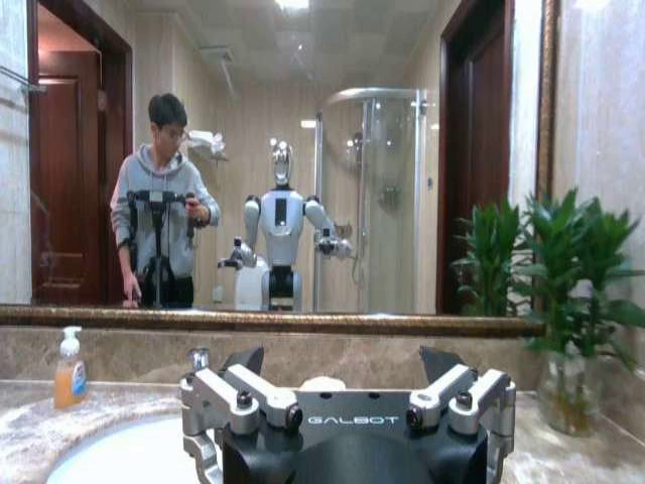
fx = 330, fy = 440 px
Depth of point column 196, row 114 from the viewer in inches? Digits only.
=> 88.8
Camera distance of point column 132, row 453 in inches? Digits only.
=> 26.9
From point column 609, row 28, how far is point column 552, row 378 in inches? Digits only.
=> 22.2
